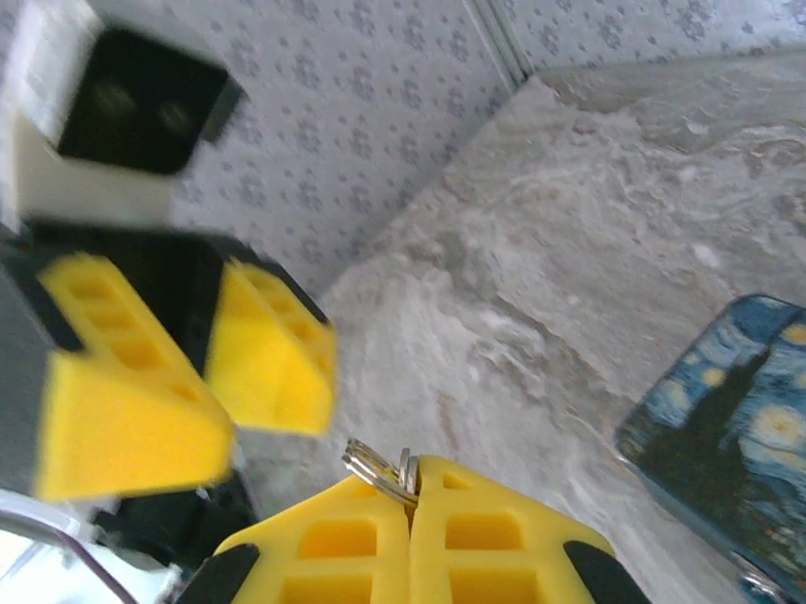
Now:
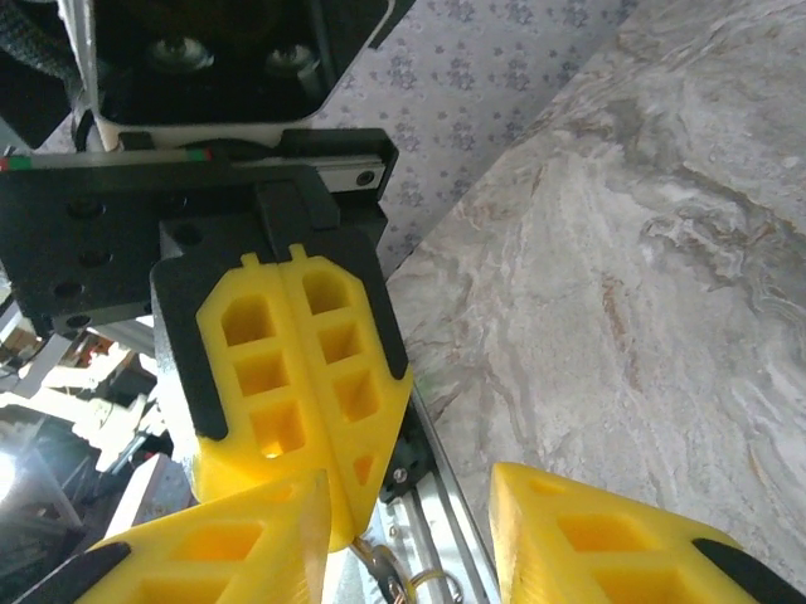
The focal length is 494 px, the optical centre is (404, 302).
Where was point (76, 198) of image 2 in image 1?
moved
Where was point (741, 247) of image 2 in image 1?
[543, 370]
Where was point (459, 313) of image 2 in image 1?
hidden
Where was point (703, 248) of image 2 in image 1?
[516, 370]
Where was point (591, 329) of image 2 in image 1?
[429, 445]
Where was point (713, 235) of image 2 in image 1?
[523, 359]
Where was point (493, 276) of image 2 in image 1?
[340, 391]
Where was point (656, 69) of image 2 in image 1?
[474, 210]
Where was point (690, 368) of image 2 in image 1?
[512, 480]
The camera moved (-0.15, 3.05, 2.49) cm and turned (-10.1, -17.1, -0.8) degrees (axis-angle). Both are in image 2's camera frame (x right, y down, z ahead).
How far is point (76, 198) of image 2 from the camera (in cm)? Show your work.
Match in image 1: it moved, so can't triangulate
Estimated depth ≈ 9.9 cm
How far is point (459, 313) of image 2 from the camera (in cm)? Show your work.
Match in image 1: hidden, so can't triangulate
Estimated depth ≈ 56.1 cm
